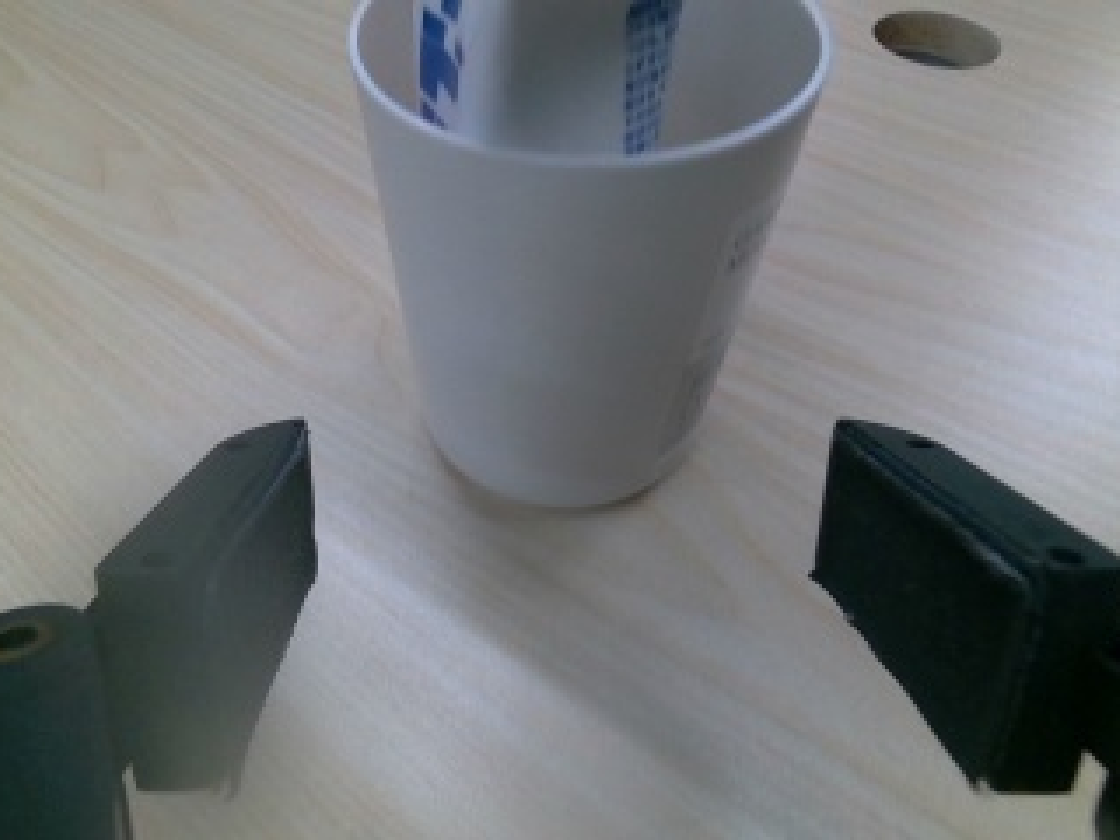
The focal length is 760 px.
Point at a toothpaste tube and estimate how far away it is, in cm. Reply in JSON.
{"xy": [544, 71], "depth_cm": 9.6}
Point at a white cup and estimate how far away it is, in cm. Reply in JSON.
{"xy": [575, 253], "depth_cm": 11.1}
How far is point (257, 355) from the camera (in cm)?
21.2
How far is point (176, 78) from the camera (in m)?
0.302
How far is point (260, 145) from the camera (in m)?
0.273
